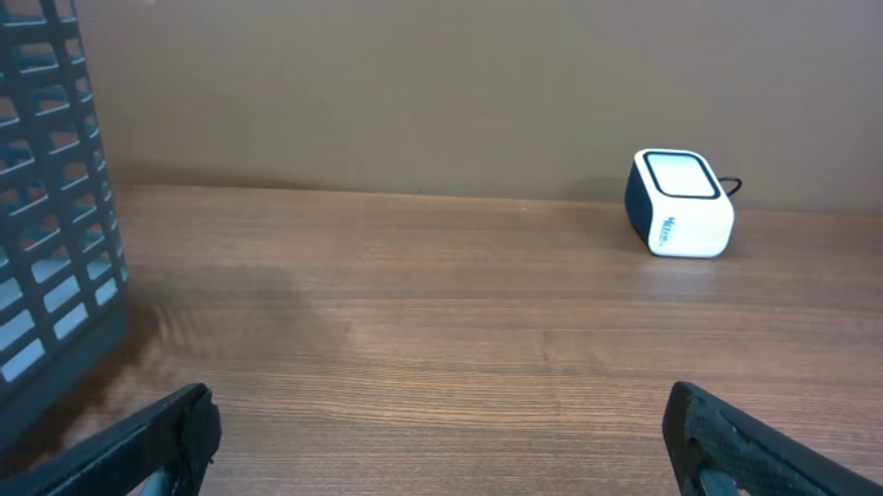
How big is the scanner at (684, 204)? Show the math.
Physical size ≈ 11.8 cm
Edges: (626, 195), (734, 213)
Size in the image = √((734 − 626)² + (213 − 195)²) = 109 px
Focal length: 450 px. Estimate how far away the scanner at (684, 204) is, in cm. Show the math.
Distance from the camera = focal length × physical size / size in the image = 450 × 11.8 / 109 = 48.7 cm
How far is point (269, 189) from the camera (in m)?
0.626
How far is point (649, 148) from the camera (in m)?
0.601
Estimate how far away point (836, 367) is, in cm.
35.8
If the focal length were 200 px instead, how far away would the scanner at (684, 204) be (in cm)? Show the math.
Distance from the camera = focal length × physical size / size in the image = 200 × 11.8 / 109 = 21.7 cm
